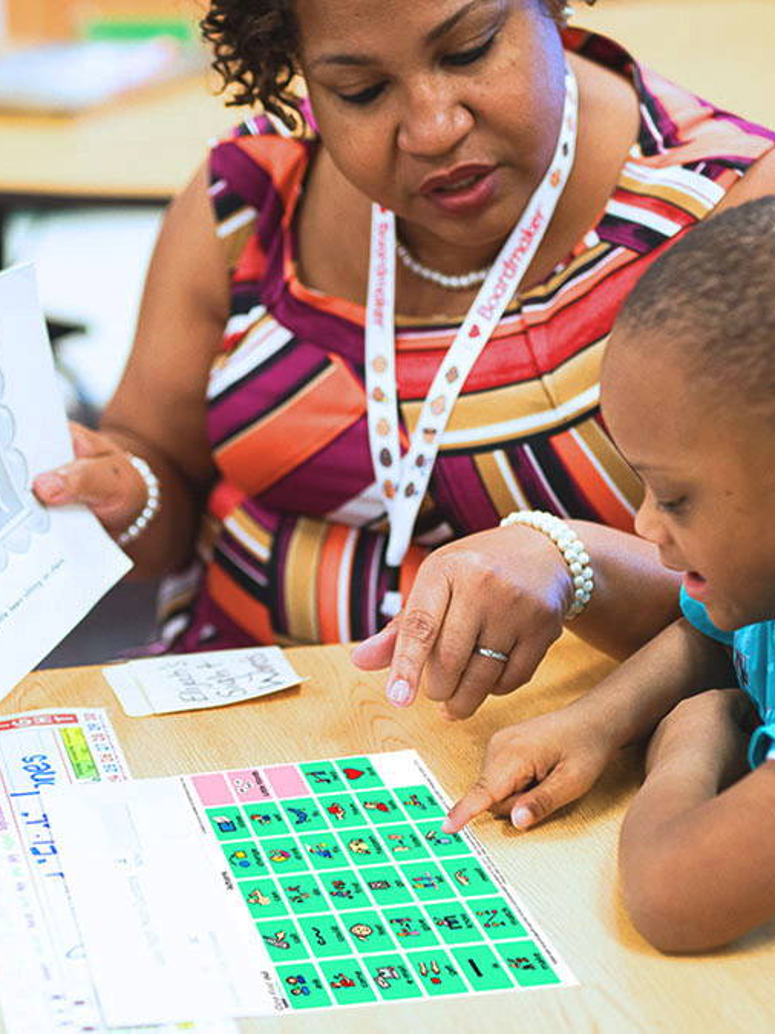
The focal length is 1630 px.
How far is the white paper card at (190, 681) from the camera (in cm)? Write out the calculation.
Opposite edges: (112, 692), (295, 669)
Actual size ≈ 16.0 cm
Size in the image = √((295 − 112)² + (692 − 669)²) = 184 px
Depth = focal length × actual size ÷ size in the image = 1630 × 16.0 ÷ 184 = 141.7 cm
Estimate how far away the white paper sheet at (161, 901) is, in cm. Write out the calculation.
Opposite edges: (136, 780), (200, 1022)
Actual size ≈ 16.7 cm
Size in the image = √((200 − 136)² + (1022 − 780)²) = 250 px
Depth = focal length × actual size ÷ size in the image = 1630 × 16.7 ÷ 250 = 108.9 cm
